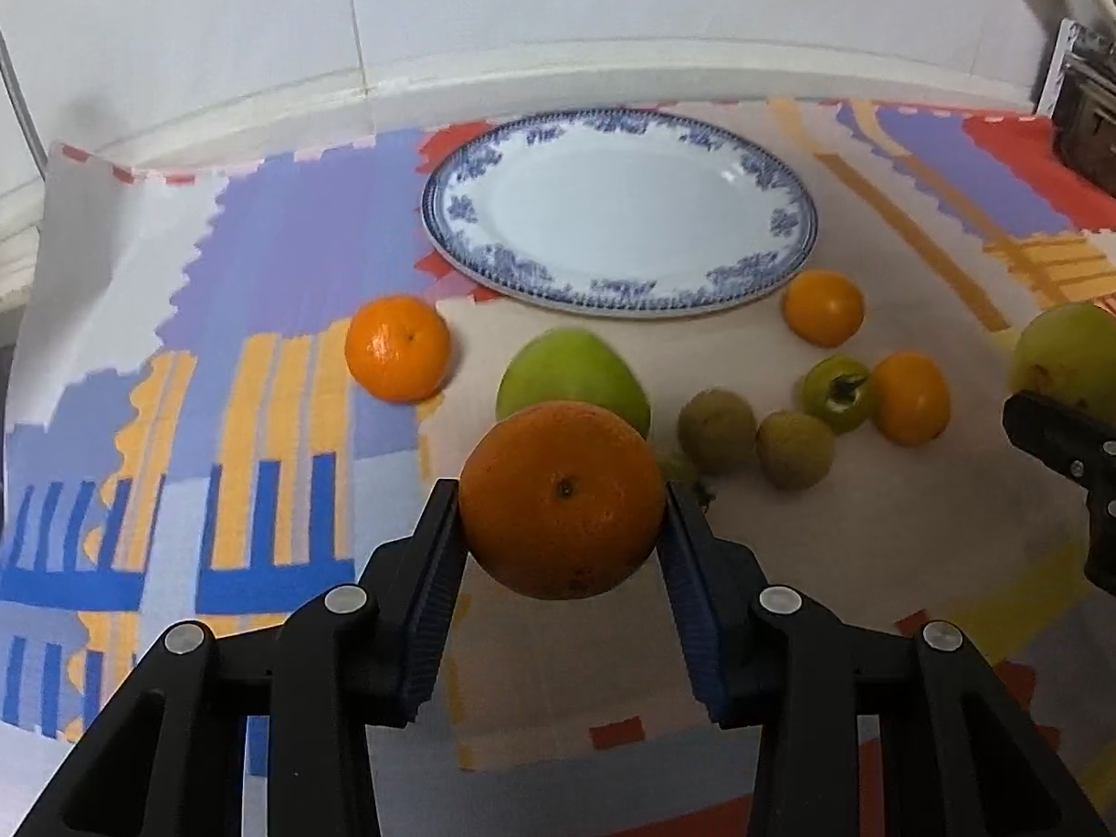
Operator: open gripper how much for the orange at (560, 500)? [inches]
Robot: ~1.5 in
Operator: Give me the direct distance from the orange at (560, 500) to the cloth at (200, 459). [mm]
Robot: ~173 mm
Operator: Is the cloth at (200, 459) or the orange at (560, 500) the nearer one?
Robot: the orange
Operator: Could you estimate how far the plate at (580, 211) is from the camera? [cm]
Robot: ~29.6 cm
